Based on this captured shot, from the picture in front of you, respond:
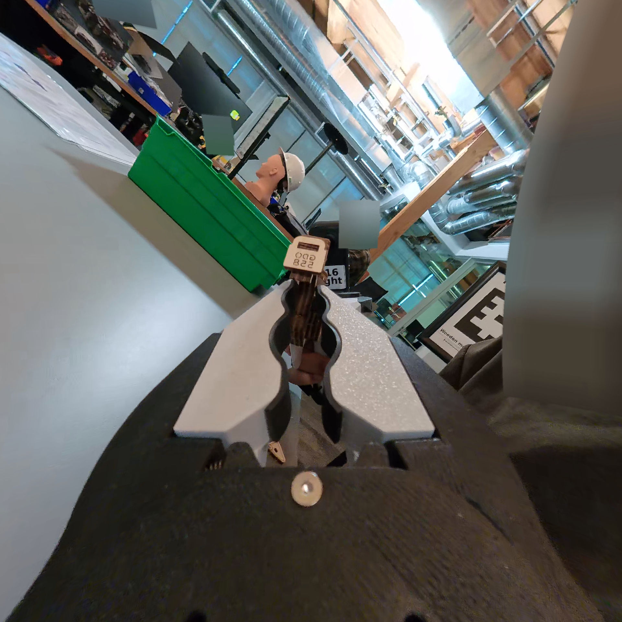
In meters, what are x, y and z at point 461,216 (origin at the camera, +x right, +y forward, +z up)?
(2.220, 3.842, 1.395)

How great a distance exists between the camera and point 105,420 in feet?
0.424

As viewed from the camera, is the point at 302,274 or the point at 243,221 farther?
the point at 243,221

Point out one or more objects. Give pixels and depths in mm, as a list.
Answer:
- model (305,313): 138 mm
- pale end plate (306,257): 115 mm
- paper sheet (50,101): 392 mm
- green bin (208,215): 419 mm

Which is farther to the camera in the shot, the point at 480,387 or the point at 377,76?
the point at 377,76

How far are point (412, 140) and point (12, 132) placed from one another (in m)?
4.709

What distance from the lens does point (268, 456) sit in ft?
0.644

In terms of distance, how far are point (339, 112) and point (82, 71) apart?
4.010m

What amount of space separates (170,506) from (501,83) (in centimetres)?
377.6

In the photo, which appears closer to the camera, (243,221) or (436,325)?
(243,221)

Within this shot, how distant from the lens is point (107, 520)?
49 mm

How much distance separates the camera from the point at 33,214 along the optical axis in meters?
0.196

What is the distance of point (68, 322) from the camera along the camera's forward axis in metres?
0.153

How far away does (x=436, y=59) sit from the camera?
2.113 m

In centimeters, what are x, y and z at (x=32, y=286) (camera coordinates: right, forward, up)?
(-16.3, 15.2, 1.4)

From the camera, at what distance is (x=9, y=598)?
75 millimetres

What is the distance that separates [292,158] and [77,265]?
1.735 m

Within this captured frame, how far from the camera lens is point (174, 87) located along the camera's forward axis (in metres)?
2.757
